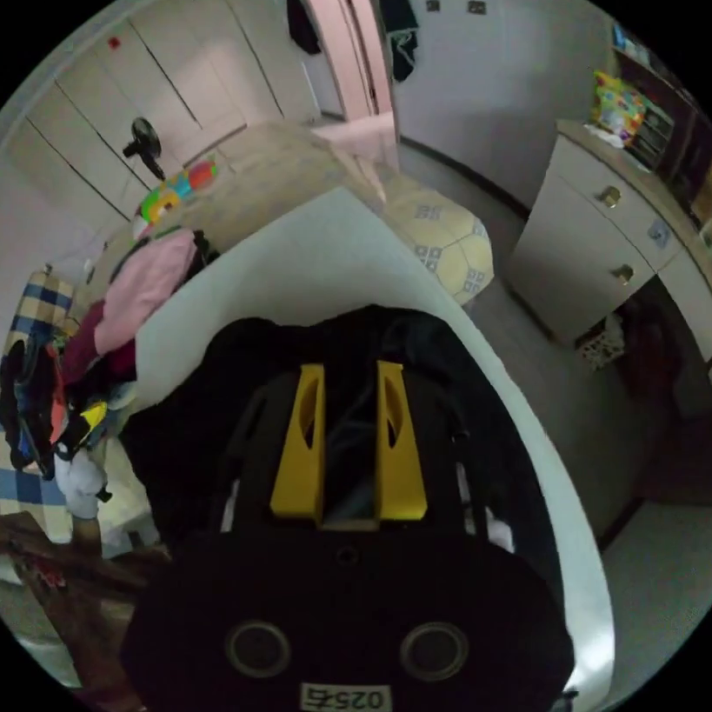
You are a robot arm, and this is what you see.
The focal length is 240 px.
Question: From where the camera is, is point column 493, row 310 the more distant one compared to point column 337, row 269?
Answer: Yes.

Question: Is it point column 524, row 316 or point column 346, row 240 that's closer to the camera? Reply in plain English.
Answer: I'd say point column 346, row 240.

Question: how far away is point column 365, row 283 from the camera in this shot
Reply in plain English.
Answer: I'd estimate 28.6 centimetres.

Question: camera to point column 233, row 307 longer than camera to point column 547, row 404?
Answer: No.

